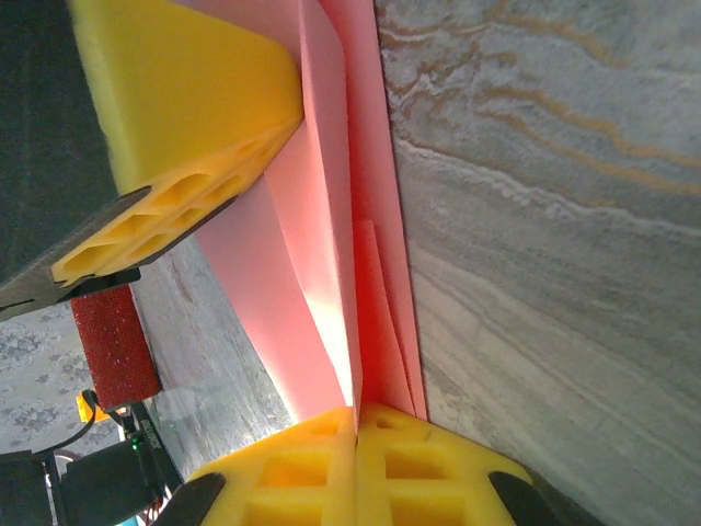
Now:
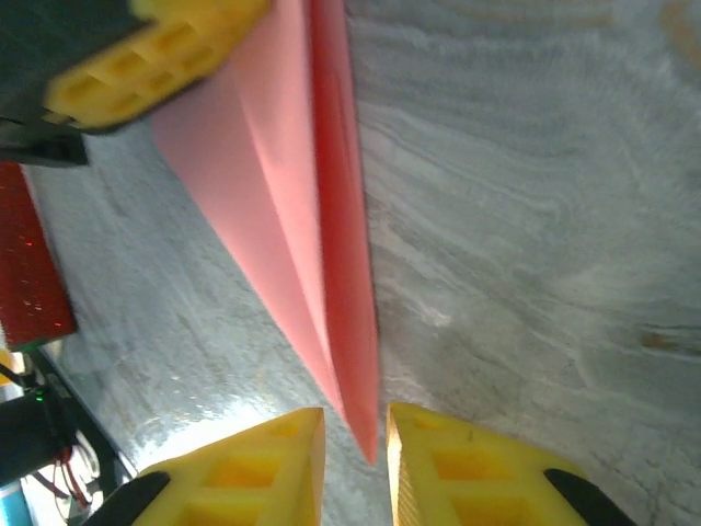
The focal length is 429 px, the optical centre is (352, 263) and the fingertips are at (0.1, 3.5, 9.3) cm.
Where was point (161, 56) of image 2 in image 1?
[170, 206]
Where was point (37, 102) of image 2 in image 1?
[43, 283]
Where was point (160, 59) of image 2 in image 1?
[171, 208]
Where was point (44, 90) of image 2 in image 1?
[48, 273]
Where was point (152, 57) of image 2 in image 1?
[160, 210]
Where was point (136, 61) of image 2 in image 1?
[144, 218]
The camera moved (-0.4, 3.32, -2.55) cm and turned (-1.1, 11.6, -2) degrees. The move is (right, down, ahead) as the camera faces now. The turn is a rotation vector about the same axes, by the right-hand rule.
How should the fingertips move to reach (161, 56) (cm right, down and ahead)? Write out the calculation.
Same point in image 1: (170, 206)
Lens distortion: small
Corrected for the turn = (170, 206) rotated by (1.1, -11.6, 2) degrees = (58, 182)
Parallax in y = 182 - 56 = 126 px
Pixels from centre = 182 - 263 = -81 px
Depth = (focal length · move down - pixels from centre · move ahead) / parallax = (429 · 3.32 - (-81) · (-2.55)) / 126 = (1424.28 - 206.55) / 126 = 1217.73 / 126 = 9.7 cm
Right of the camera = (x - centre x) · depth / focal length = (161 - 352) · 9.7 / 429 = -4.3 cm
Down from the camera = (y - centre y) · depth / focal length = (56 - 263) · 9.7 / 429 = -4.7 cm
Offset = (right, down, depth) - fingertips = (-4.3, -4.7, 9.7) - (0.1, 3.5, 9.3) = (-4.4, -8.2, 0.4) cm
Would the fingertips close on that exact spot? no
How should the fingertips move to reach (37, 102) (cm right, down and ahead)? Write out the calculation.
Same point in image 1: (43, 283)
Lens distortion: small
Corrected for the turn = (43, 283) rotated by (1.1, -11.6, 2) degrees = (-114, 263)
Parallax in y = 263 - 102 = 161 px
Pixels from centre = 263 - 263 = 0 px
Depth = (focal length · move down - pixels from centre · move ahead) / parallax = (429 · 3.32 - 0 · (-2.55)) / 161 = (1424.28 - 0) / 161 = 1424.28 / 161 = 8.8 cm
Right of the camera = (x - centre x) · depth / focal length = (37 - 352) · 8.8 / 429 = -6.5 cm
Down from the camera = (y - centre y) · depth / focal length = (102 - 263) · 8.8 / 429 = -3.3 cm
Offset = (right, down, depth) - fingertips = (-6.5, -3.3, 8.8) - (0.1, 3.5, 9.3) = (-6.6, -6.8, -0.5) cm
Would the fingertips close on that exact spot? no
